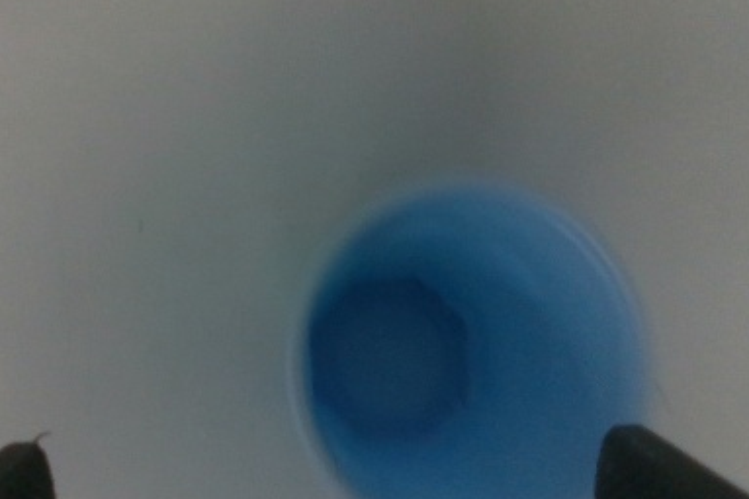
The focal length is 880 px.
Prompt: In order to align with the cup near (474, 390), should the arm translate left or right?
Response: Right

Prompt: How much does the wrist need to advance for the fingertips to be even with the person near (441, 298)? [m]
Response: I can't see the person here.

